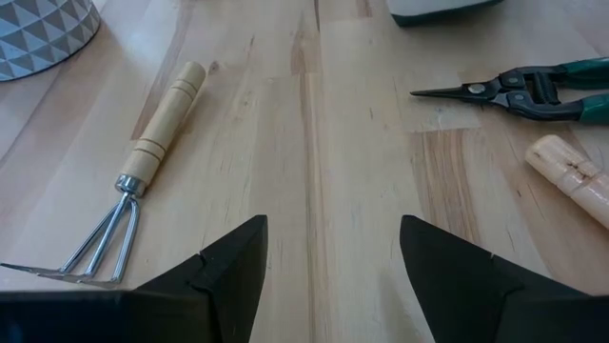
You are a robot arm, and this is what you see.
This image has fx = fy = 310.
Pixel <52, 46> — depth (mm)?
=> 263 millimeters
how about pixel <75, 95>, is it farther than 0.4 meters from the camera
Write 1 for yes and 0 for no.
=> 0
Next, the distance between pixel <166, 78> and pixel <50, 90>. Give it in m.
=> 0.103 meters
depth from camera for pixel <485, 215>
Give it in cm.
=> 14.5 centimeters
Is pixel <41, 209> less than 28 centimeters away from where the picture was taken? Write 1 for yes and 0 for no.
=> 1
